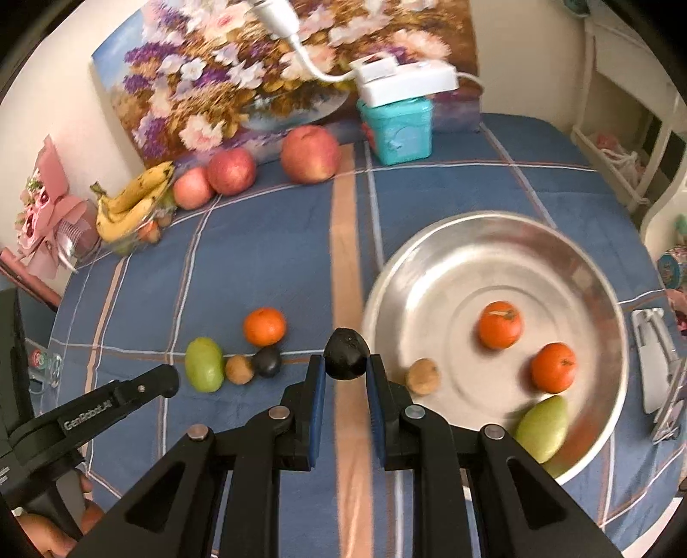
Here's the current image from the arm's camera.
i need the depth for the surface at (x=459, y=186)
10.3 inches

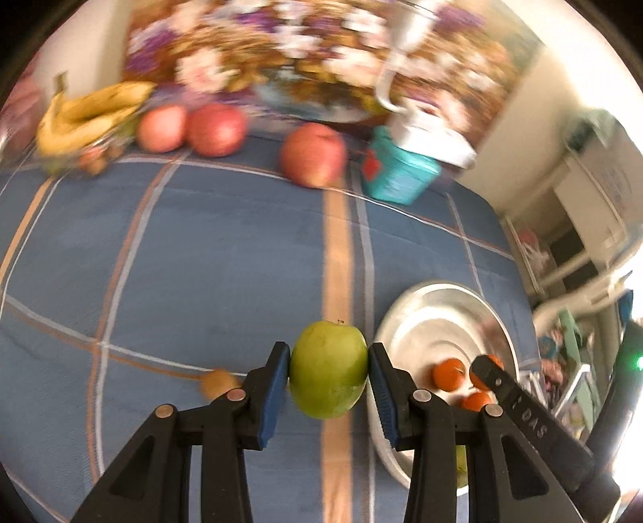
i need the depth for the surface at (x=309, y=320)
8.3 inches

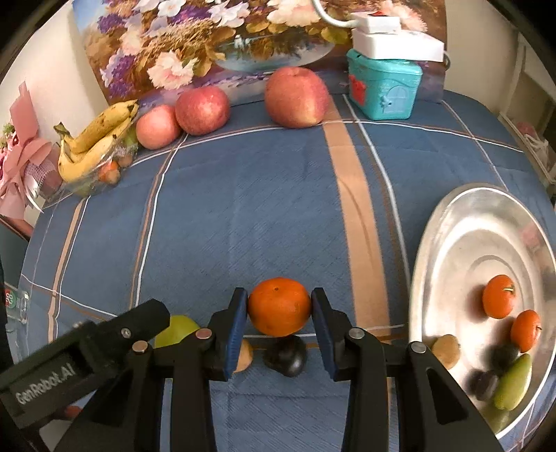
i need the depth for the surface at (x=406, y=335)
4.7 inches

